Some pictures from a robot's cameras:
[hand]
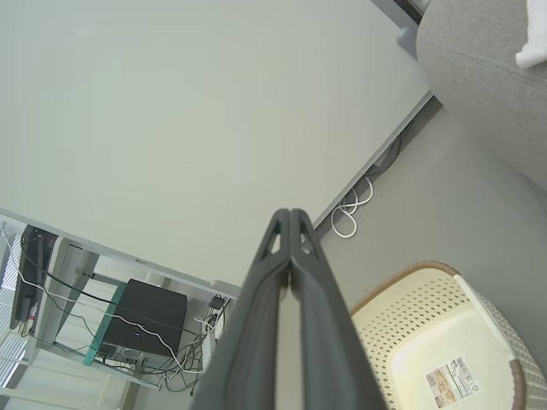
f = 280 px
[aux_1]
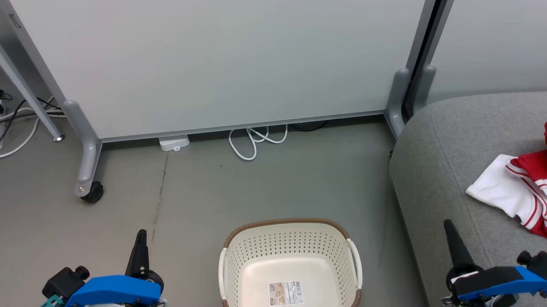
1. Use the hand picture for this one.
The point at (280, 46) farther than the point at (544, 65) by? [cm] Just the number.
43.1
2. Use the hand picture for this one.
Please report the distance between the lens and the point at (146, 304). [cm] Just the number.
200.4
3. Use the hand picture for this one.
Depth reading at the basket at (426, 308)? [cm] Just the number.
47.7
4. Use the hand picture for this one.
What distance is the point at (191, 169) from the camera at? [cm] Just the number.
76.9
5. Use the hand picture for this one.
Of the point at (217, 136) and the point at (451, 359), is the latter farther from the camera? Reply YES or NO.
NO
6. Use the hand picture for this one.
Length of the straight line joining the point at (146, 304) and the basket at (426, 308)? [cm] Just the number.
198.5
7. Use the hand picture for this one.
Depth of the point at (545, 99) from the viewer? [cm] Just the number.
18.2
